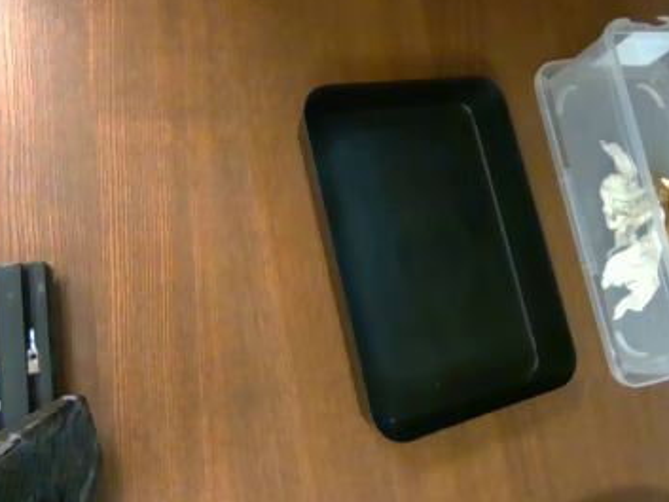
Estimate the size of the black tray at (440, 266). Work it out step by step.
Real size ≈ 28.3 cm
Opposite edges: (390, 84), (478, 414)
Size in the image = √((478 - 390)² + (414 - 84)²) = 342 px
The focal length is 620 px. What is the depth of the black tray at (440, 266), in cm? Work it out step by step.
Distance = focal length × real size / size in the image = 620 × 28.3 / 342 = 51.3 cm
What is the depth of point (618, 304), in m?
0.58
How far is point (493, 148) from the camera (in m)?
0.57
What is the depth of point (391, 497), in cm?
46.2
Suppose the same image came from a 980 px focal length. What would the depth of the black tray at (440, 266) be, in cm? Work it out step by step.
Distance = focal length × real size / size in the image = 980 × 28.3 / 342 = 81.1 cm
